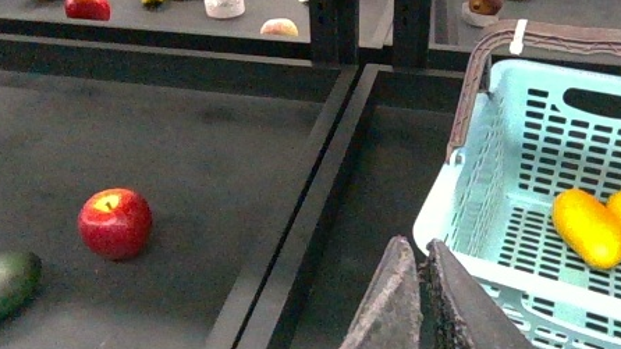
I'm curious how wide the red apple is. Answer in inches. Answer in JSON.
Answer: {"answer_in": 3.2}
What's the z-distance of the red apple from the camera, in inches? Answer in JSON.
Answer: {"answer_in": 24.5}
